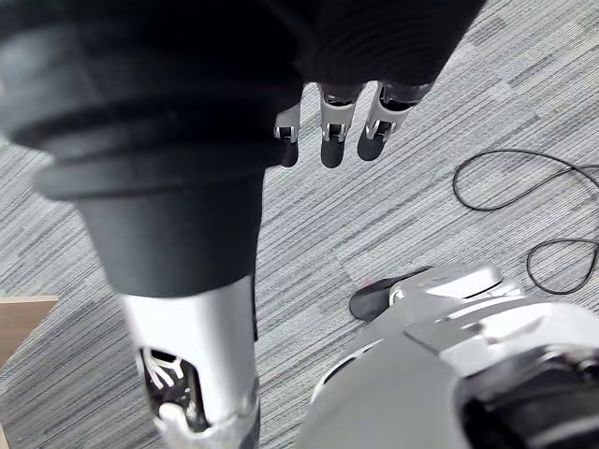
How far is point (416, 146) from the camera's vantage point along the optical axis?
0.564 metres

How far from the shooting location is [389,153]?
57.3 centimetres

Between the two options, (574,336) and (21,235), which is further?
(21,235)

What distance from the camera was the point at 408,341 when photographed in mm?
131

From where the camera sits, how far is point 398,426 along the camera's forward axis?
0.085 metres

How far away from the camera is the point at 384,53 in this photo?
0.063m

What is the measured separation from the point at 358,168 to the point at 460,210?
0.683 ft

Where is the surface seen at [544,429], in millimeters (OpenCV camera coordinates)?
(74, 57, 79)

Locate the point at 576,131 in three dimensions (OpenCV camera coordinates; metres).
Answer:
(0.536, -0.198, 0.515)

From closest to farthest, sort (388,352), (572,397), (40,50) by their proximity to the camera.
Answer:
(40,50) → (572,397) → (388,352)

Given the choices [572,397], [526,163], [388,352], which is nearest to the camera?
[572,397]

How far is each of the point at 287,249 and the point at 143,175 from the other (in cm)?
55.6

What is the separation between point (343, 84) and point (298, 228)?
51.7 cm

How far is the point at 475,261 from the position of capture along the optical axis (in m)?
0.521

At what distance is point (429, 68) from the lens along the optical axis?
8.0cm

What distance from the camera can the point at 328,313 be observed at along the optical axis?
56.5 cm

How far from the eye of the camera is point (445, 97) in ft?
1.853

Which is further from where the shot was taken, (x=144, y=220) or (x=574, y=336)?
(x=574, y=336)

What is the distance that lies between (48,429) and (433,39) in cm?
106.1

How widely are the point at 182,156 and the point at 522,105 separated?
2.368ft

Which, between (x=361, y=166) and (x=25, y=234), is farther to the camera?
(x=25, y=234)

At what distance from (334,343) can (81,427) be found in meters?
0.666

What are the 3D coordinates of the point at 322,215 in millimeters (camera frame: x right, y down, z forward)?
(65, -43, 585)
